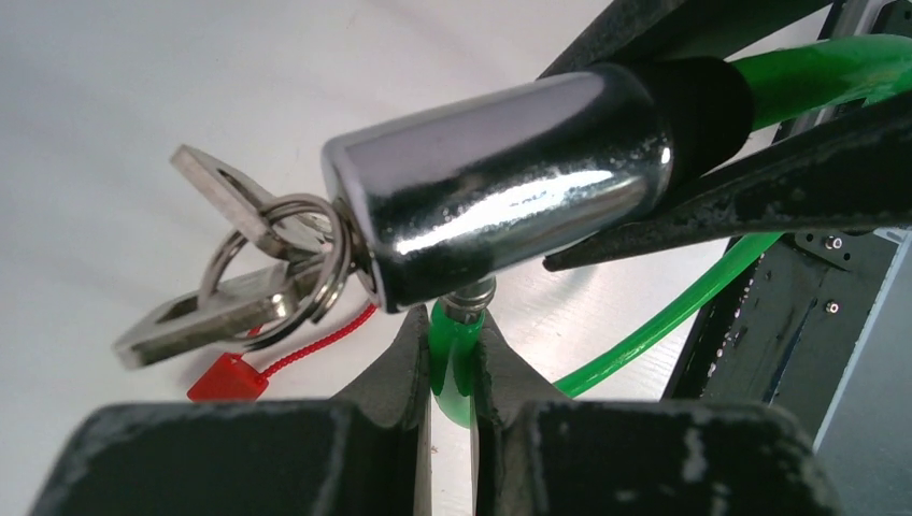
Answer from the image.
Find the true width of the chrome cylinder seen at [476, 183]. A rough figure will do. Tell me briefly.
Around 2 centimetres across.
